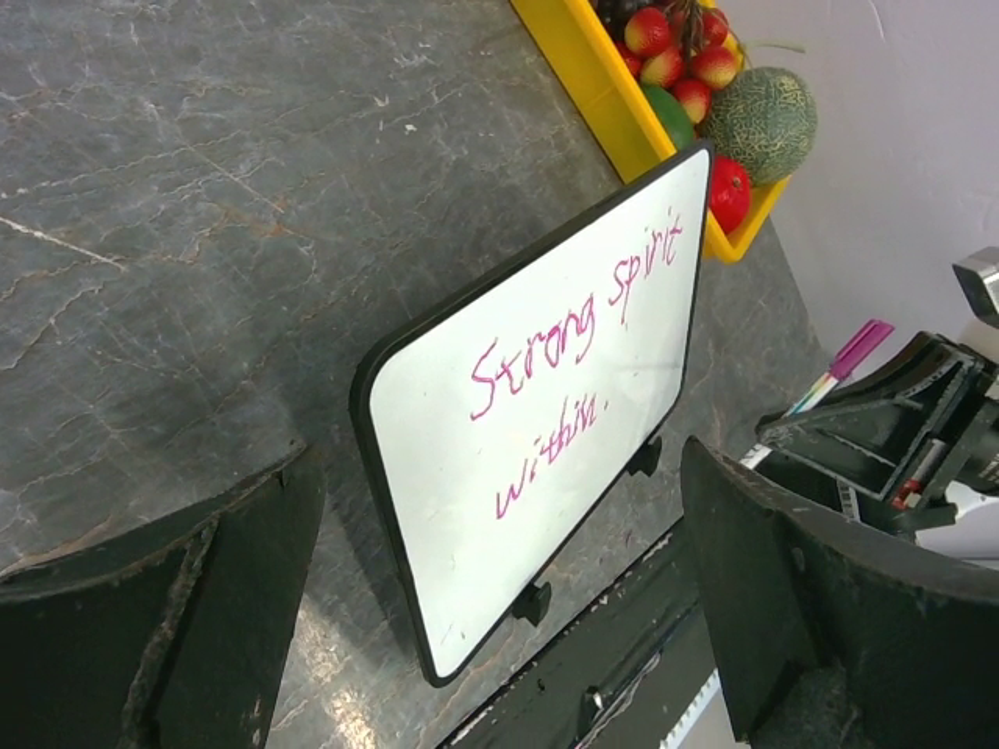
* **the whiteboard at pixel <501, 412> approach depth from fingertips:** 3in
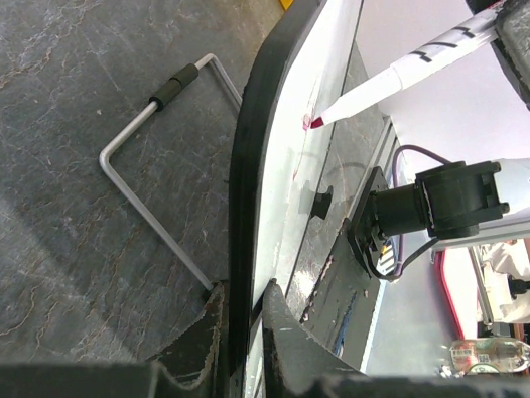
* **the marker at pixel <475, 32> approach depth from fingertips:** 2in
